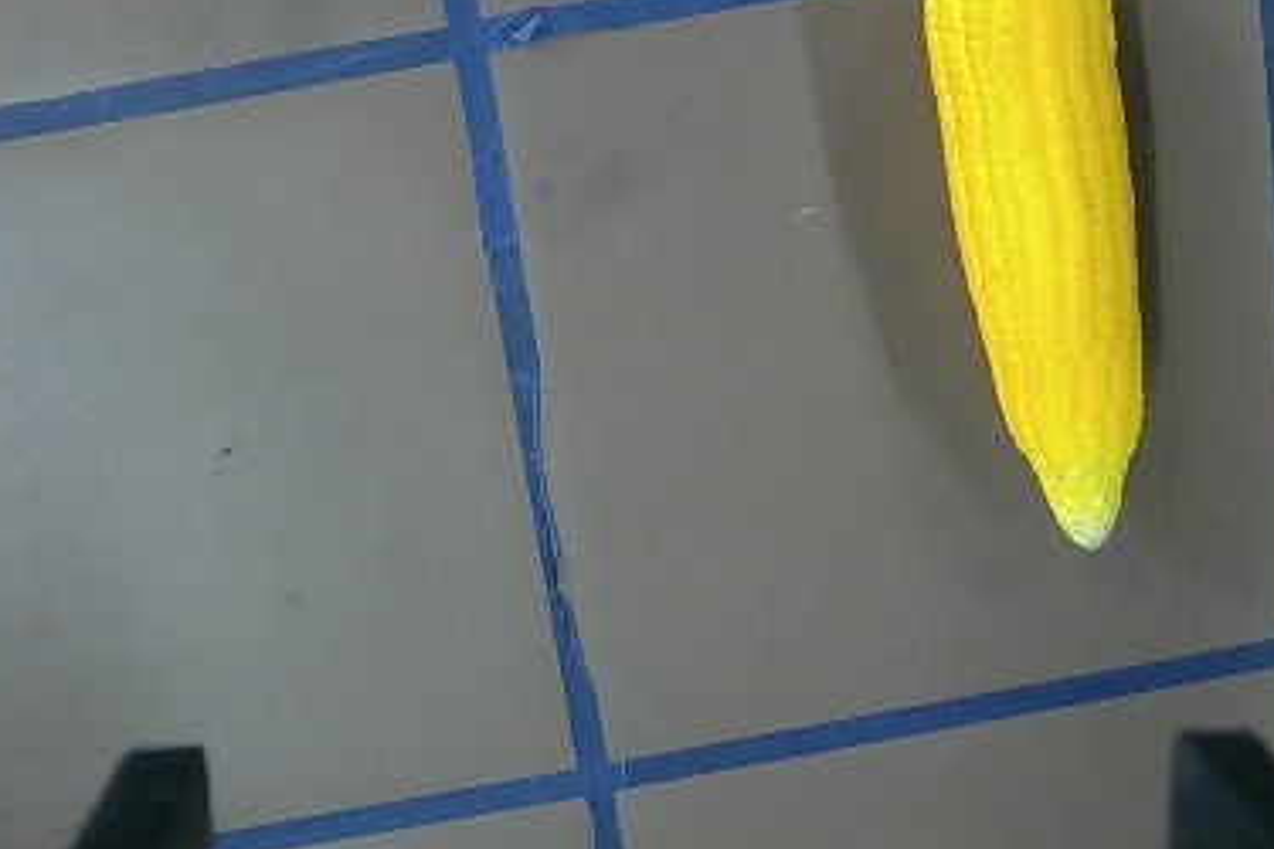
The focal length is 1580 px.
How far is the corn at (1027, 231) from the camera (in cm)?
43.1
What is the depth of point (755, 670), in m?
0.507
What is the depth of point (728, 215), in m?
0.476
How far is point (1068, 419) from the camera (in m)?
0.450
